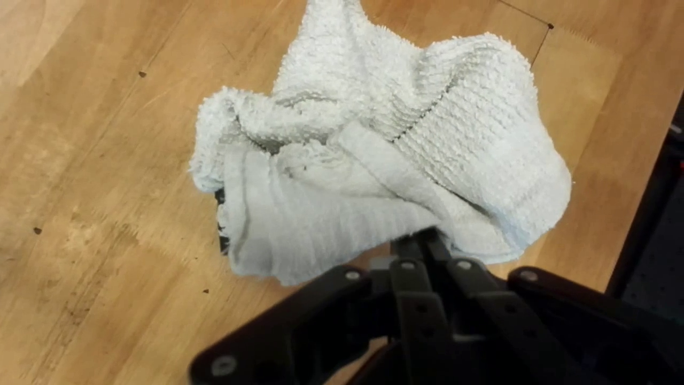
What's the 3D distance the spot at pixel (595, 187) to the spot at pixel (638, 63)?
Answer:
135 mm
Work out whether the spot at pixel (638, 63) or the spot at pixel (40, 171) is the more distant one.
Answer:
the spot at pixel (638, 63)
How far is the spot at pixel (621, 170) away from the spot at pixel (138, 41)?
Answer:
453 mm
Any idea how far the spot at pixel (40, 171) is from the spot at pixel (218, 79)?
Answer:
164 mm
